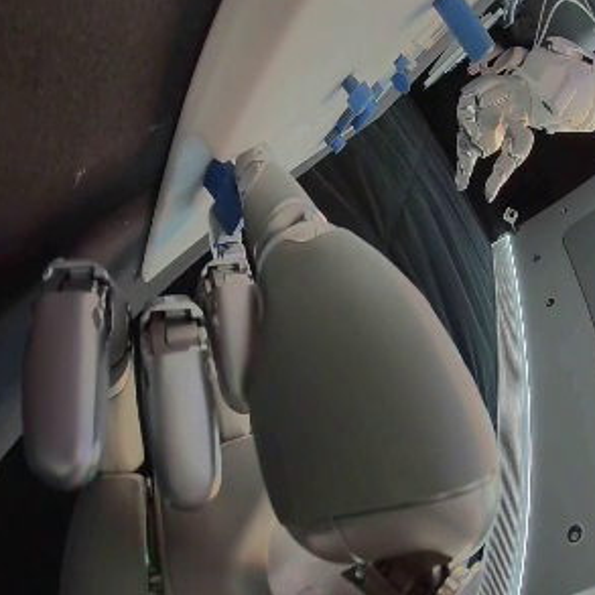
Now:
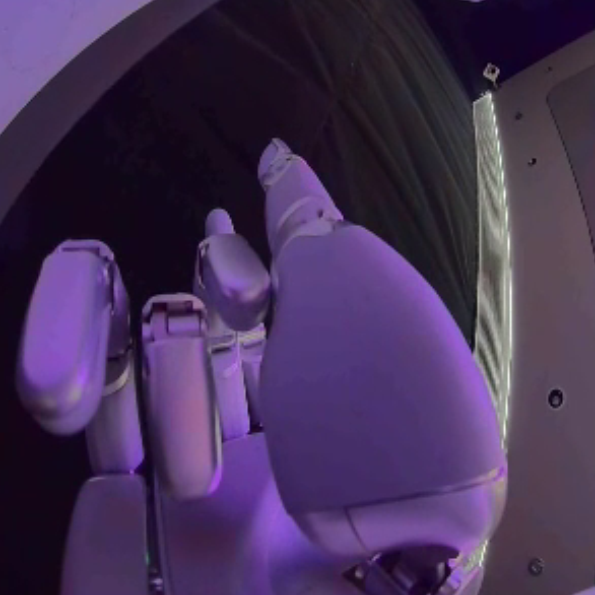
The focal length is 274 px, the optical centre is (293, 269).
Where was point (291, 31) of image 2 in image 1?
[352, 178]
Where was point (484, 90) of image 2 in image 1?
[502, 232]
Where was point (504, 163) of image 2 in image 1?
[523, 303]
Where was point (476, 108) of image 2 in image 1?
[495, 249]
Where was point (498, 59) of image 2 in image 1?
[518, 204]
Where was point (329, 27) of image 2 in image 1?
[381, 176]
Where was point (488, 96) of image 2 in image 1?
[506, 238]
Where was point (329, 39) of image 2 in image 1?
[381, 188]
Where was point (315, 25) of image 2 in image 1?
[370, 173]
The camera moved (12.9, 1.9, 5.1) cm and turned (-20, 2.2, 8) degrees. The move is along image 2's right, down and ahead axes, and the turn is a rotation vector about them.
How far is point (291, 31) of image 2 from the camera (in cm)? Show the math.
Match in image 1: (352, 178)
Lens distortion: too large to triangulate
Depth by eye ~ 78.0 cm
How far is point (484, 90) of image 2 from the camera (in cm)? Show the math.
Match in image 1: (502, 232)
Lens distortion: too large to triangulate
Depth by eye ~ 244.7 cm
